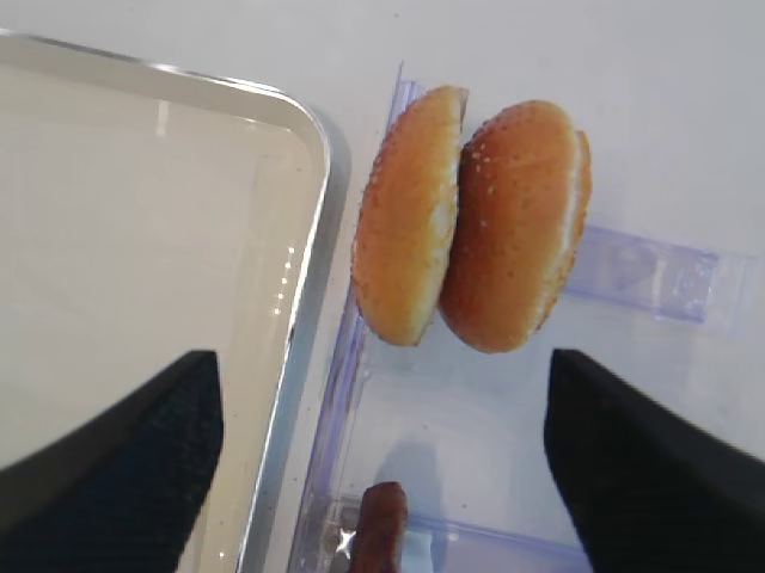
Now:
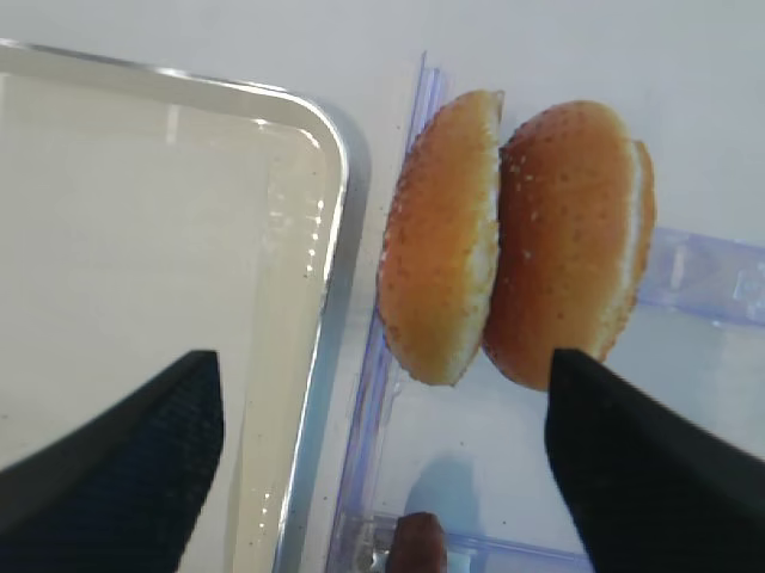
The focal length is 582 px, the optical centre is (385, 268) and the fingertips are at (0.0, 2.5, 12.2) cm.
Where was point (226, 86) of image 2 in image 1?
[221, 84]
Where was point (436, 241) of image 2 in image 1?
[404, 202]
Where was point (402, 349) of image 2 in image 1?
[371, 303]
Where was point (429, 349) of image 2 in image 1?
[395, 300]
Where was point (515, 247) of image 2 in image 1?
[474, 218]
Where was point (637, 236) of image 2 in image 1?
[576, 206]
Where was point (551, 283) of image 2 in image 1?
[503, 246]
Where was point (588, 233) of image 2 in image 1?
[534, 202]
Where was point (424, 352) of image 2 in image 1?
[391, 304]
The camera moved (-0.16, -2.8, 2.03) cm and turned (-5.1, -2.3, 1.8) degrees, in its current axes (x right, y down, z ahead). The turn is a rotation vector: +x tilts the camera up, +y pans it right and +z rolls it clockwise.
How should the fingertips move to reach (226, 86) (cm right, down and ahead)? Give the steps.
Match in image 1: (221, 84)
Lens distortion: small
Without the rotation = (221, 84) rotated by (5.1, 2.3, -1.8) degrees = (234, 33)
Parallax in y = 33 - 86 = -53 px
Pixels from centre = 33 - 268 = -235 px
Depth = (focal length * move down - pixels from centre * move ahead) / parallax = (582 * (-2.8) - (-235) * 2.03) / (-53) = (-1629.6 - (-477.05)) / (-53) = -1152.55 / (-53) = 21.7 cm
Right of the camera = (x - centre x) * depth / focal length = (226 - 385) * 21.7 / 582 = -5.9 cm
Down from the camera = (y - centre y) * depth / focal length = (86 - 268) * 21.7 / 582 = -6.8 cm
From the fingertips = (right, down, depth) - fingertips = (-5.9, -6.8, 21.7) - (0.0, 2.5, 12.2) = (-5.9, -9.3, 9.5) cm
Between the fingers? no
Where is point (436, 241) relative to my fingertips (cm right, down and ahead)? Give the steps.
Match in image 1: (404, 202)
Lens distortion: small
Without the rotation = (404, 202) rotated by (5.1, 2.3, -1.8) degrees = (425, 148)
Parallax in y = 148 - 241 = -93 px
Pixels from centre = 148 - 268 = -120 px
Depth = (focal length * move down - pixels from centre * move ahead) / parallax = (582 * (-2.8) - (-120) * 2.03) / (-93) = (-1629.6 - (-243.6)) / (-93) = -1386 / (-93) = 14.9 cm
Right of the camera = (x - centre x) * depth / focal length = (436 - 385) * 14.9 / 582 = 1.3 cm
Down from the camera = (y - centre y) * depth / focal length = (241 - 268) * 14.9 / 582 = -0.7 cm
From the fingertips = (right, down, depth) - fingertips = (1.3, -0.7, 14.9) - (0.0, 2.5, 12.2) = (1.3, -3.2, 2.7) cm
Between the fingers? no
